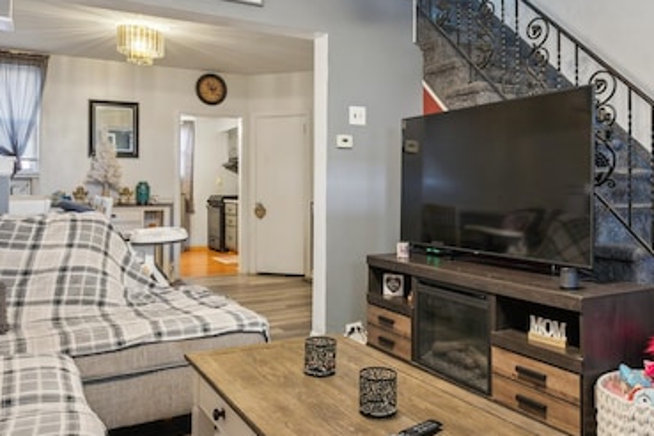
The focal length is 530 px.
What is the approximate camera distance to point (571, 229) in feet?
7.61

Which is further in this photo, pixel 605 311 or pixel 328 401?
pixel 605 311

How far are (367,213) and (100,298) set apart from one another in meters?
1.83

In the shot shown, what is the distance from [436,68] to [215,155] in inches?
250

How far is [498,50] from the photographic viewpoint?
12.9 ft

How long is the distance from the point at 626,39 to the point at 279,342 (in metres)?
2.99

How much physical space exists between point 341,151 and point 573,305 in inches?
74.4

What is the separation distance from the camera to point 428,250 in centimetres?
323

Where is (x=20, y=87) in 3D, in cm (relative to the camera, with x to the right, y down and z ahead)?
(-328, -141, 574)

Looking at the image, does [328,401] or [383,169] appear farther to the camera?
[383,169]

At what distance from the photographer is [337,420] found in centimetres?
139

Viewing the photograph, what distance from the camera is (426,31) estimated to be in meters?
3.84

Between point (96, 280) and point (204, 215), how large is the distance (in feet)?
22.3

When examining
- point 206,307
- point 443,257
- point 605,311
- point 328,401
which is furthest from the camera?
point 443,257

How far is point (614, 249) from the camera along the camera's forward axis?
2612mm

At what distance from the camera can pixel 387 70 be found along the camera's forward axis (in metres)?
3.73

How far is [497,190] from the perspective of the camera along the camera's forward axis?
2718mm

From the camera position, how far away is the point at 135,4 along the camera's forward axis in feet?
9.63

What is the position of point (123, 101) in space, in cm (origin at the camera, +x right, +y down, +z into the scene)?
(-243, -141, 637)

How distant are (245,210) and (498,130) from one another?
4312 millimetres

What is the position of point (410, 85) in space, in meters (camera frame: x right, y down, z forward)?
(0.62, -0.98, 3.83)

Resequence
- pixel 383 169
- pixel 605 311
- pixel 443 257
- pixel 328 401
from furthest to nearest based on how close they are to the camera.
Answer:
pixel 383 169 > pixel 443 257 > pixel 605 311 > pixel 328 401

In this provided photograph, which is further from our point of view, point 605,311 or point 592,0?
point 592,0
